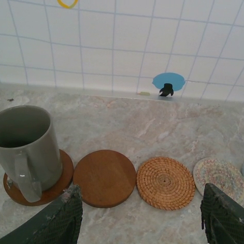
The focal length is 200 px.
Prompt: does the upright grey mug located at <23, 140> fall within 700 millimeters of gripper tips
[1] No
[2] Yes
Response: 2

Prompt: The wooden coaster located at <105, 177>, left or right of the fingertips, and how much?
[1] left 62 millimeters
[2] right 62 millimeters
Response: 1

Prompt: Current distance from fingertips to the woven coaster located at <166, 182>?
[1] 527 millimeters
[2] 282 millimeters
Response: 2

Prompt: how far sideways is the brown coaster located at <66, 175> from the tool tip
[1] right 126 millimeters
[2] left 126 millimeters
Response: 2

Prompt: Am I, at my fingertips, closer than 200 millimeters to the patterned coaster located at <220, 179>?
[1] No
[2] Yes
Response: 1

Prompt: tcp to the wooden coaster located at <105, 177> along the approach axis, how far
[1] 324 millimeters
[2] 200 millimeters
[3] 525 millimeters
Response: 2

